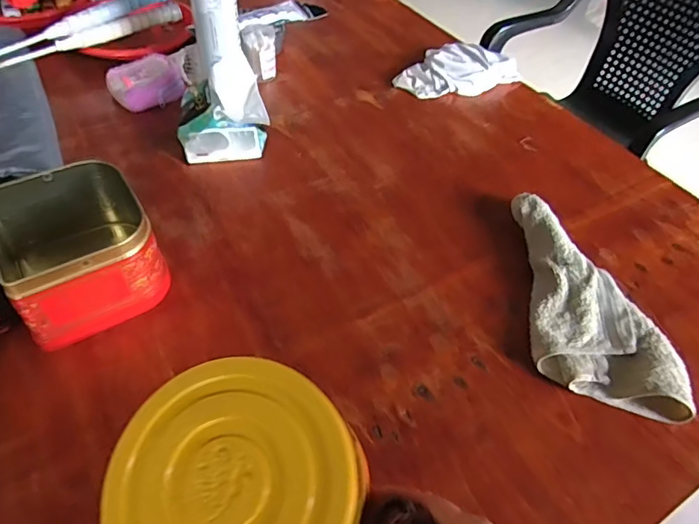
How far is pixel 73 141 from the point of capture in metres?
0.715

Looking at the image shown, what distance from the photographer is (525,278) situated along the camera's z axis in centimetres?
57.8

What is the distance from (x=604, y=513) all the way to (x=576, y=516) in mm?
24

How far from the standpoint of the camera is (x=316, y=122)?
76.6 cm

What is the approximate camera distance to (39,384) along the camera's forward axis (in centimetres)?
45.9

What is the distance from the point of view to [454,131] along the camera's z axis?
78.3 cm

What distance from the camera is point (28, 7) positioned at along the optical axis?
884 mm

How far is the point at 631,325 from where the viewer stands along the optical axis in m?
0.519

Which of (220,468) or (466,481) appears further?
(466,481)

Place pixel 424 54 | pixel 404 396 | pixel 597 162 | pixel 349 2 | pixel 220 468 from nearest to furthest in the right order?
pixel 220 468, pixel 404 396, pixel 597 162, pixel 424 54, pixel 349 2

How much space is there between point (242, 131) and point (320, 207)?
0.153 metres

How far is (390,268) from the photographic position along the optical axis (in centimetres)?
58.7

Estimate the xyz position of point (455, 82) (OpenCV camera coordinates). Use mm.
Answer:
(178, -303, 850)

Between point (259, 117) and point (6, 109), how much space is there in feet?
1.105

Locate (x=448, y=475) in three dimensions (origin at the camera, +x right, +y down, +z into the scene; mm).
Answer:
(86, 184, 436)

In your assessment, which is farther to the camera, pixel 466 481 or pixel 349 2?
pixel 349 2

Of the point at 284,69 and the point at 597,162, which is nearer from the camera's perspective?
the point at 597,162

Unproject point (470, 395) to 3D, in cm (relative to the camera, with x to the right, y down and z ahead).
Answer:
(11.6, 12.8, 48.3)

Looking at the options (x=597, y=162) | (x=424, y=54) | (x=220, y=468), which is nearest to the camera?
(x=220, y=468)

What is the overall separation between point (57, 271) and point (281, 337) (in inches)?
8.33

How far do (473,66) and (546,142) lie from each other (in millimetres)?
198

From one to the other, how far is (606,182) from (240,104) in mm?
531

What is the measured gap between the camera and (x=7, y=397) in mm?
450
